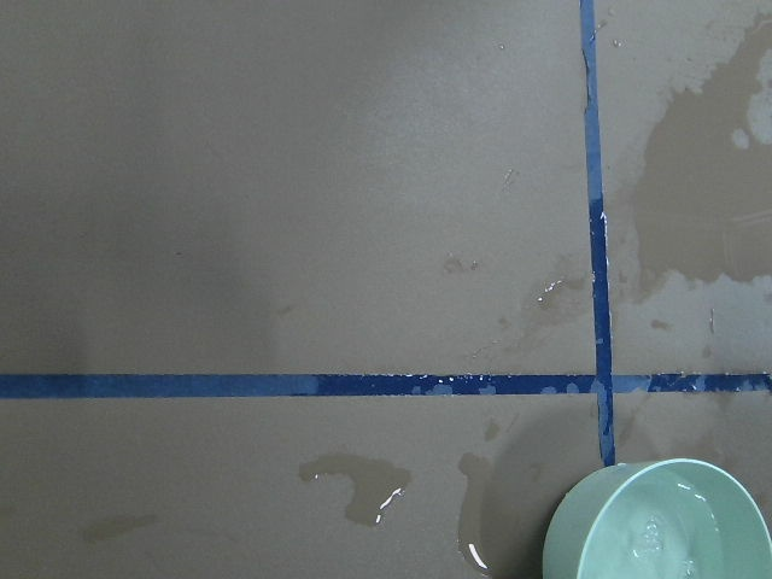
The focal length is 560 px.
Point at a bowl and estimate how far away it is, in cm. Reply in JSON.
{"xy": [666, 519], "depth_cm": 30.2}
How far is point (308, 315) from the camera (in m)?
0.264
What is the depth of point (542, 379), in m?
0.299
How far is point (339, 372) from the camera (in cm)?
26.6
